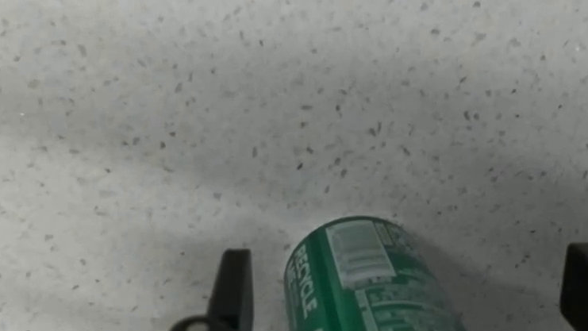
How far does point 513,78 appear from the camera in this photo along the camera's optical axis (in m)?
0.201

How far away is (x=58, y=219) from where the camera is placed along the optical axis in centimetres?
20.7

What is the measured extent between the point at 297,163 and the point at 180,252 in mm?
55

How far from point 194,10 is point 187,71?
19 millimetres

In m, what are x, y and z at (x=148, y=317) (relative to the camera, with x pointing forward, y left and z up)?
(0.225, 0.057, -0.060)

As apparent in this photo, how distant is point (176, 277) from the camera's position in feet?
0.720

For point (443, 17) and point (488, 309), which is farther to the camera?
point (488, 309)

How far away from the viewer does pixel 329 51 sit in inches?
7.62

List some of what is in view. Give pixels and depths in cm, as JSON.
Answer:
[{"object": "worktop", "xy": [23, 153], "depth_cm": 19.8}]

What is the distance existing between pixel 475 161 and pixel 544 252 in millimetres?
52

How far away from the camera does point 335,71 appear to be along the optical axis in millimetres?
196

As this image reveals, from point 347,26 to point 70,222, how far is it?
11.9cm

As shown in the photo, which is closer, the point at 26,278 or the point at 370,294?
the point at 370,294

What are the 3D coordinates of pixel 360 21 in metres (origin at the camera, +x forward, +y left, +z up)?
(0.191, -0.021, 0.046)

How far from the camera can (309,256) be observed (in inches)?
7.76

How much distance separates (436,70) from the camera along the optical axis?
0.198 meters

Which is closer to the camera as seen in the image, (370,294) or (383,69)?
(370,294)

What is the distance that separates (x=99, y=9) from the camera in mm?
184
